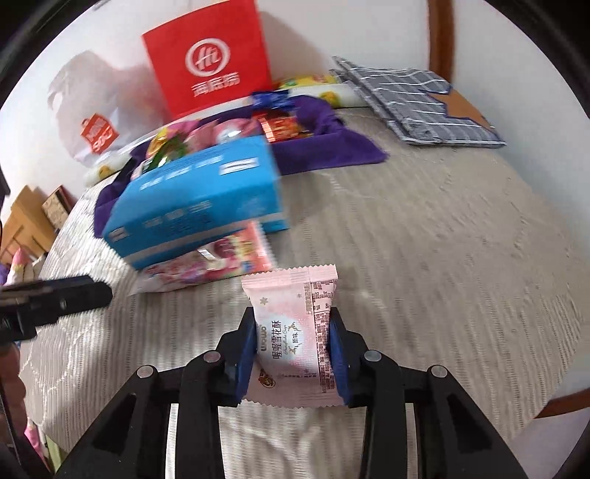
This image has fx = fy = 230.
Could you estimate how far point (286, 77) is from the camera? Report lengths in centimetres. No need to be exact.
Approximately 41 cm.

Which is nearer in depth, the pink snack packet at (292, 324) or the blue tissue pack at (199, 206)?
Looks like the pink snack packet.

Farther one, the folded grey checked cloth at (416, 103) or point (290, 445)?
The folded grey checked cloth at (416, 103) is deeper.

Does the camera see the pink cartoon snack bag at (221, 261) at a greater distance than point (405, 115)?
Nope.

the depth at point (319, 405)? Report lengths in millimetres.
It's about 96 mm away.

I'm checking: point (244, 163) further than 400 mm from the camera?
Nope.

